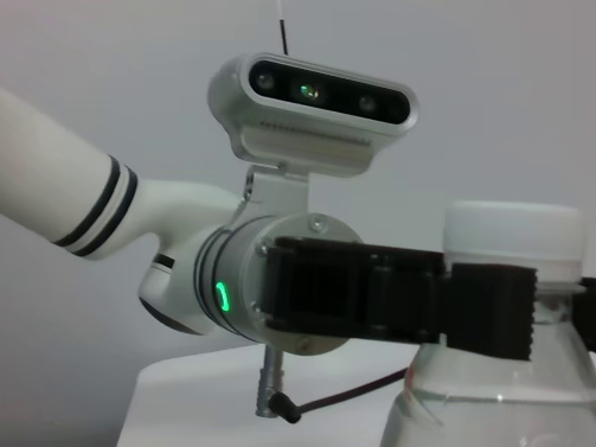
From the viewpoint of this photo, point 257,423 is 589 millimetres away.
The distance from the camera to point 126,355 comes out to 755 millimetres.
Point 295,198 lies at roughly 336 millimetres from the camera.
The estimated depth of point 439,17 from the camera is 709 millimetres.
The distance separating point 126,355 and point 295,198 is roughly 479 millimetres.
